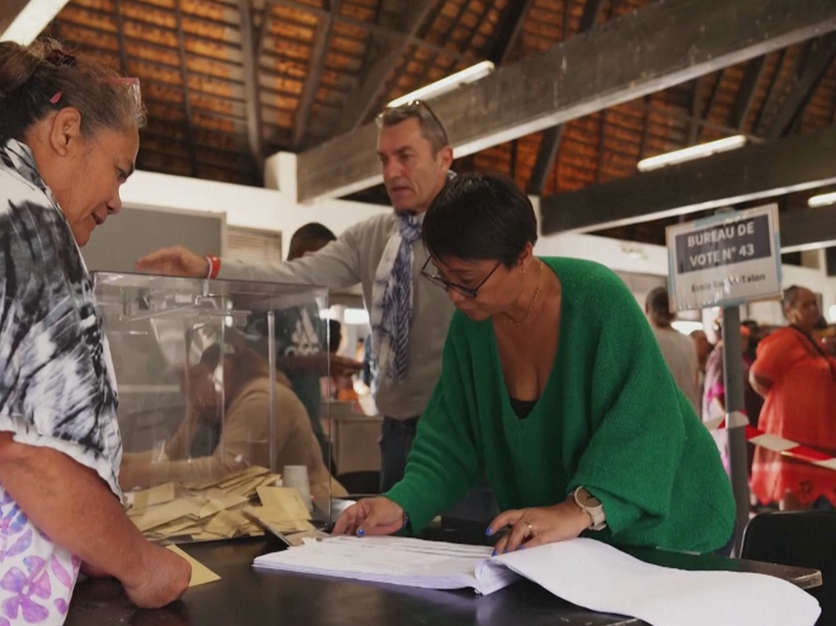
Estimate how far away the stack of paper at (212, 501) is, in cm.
178.6
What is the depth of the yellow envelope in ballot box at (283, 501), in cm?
185.5
